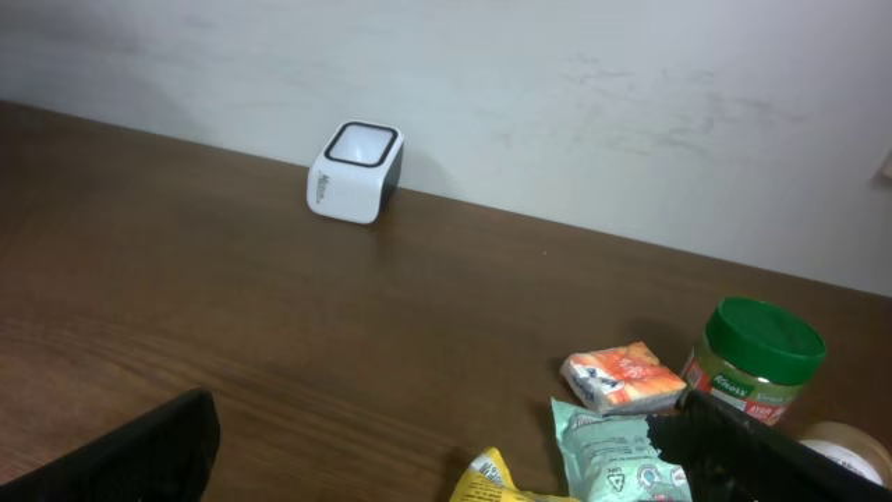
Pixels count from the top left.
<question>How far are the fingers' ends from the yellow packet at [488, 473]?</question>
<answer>16.7 cm</answer>
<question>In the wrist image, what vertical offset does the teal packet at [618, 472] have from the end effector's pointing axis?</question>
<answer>14.2 cm down</answer>
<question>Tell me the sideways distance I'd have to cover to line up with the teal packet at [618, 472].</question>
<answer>9.6 cm right</answer>
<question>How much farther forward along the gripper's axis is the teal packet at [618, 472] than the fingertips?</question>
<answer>10.2 cm</answer>
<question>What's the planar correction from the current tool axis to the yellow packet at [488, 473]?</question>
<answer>2.4 cm right and 13.5 cm down</answer>
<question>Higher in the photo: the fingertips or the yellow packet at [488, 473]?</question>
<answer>the fingertips</answer>
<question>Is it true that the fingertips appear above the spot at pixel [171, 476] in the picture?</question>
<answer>yes</answer>
